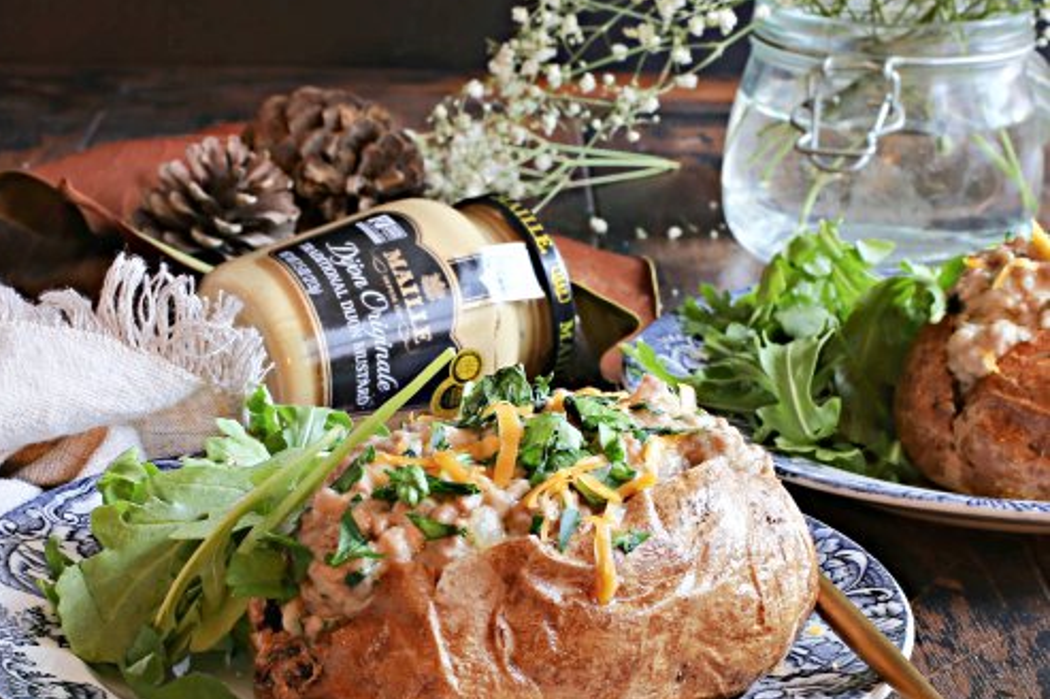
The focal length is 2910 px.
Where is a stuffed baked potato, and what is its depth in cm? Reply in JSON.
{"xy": [535, 580], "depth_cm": 61.9}
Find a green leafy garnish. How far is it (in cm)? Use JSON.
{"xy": [203, 553], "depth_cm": 66.1}
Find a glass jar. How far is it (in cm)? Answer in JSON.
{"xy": [405, 299], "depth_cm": 81.9}
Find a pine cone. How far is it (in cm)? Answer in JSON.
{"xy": [337, 150], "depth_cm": 101.9}
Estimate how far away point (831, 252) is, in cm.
87.5
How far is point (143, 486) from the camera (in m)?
0.70
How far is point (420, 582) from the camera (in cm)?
61.8
